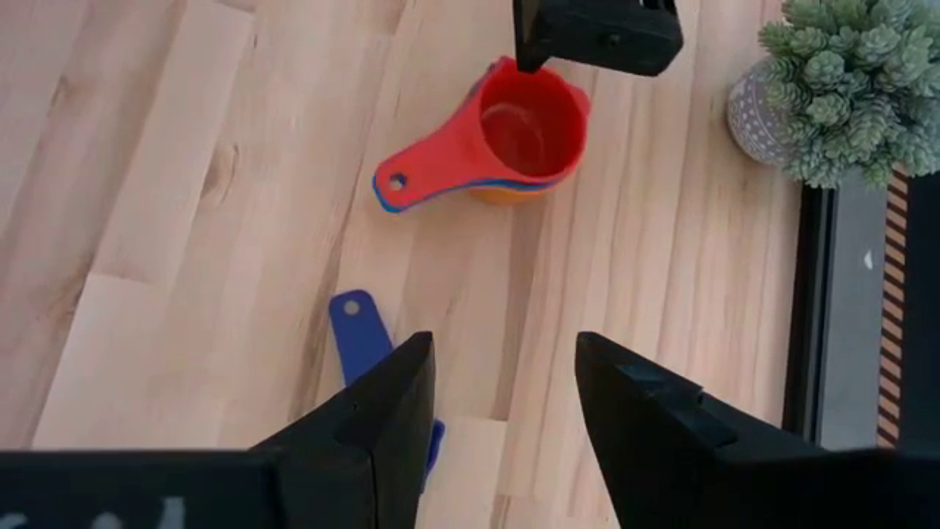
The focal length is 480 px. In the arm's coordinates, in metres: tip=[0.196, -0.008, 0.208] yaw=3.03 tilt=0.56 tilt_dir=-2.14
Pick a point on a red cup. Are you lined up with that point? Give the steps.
Red cup: at (507, 146)
Spot straight below the gripper: (393, 339)
Gap right in the image ~ 0.075 m
Gap up in the image ~ 0.137 m
Image right, in the arm's axes = (cos(yaw), sin(yaw)) = (cos(3.03), sin(3.03)) = (-0.994, 0.111)
Image up, in the arm's axes = (-sin(yaw), cos(yaw)) = (-0.111, -0.994)
Move = gap right * image right + gap up * image up = 0.075 * (-0.994, 0.111) + 0.137 * (-0.111, -0.994) = (-0.090, -0.128) m
Target = tip + move = (0.196, -0.008) + (-0.090, -0.128) = (0.106, -0.136) m
Distance to move = sqrt((-0.090)**2 + (-0.128)**2) = 0.156 m
Lined up (within 0.02 m)? 0.156 >= 0.02, so no
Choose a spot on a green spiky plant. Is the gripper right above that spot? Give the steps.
Green spiky plant: at (854, 63)
Spot straight below the gripper: (393, 339)
Gap right in the image ~ 0.291 m
Gap up in the image ~ 0.185 m
Image right, in the arm's axes = (cos(yaw), sin(yaw)) = (cos(3.03), sin(3.03)) = (-0.994, 0.111)
Image up, in the arm's axes = (-sin(yaw), cos(yaw)) = (-0.111, -0.994)
Move = gap right * image right + gap up * image up = 0.291 * (-0.994, 0.111) + 0.185 * (-0.111, -0.994) = (-0.310, -0.152) m
Target = tip + move = (0.196, -0.008) + (-0.310, -0.152) = (-0.114, -0.160) m
Distance to move = sqrt((-0.310)**2 + (-0.152)**2) = 0.345 m
Lined up (within 0.02 m)? 0.345 >= 0.02, so no
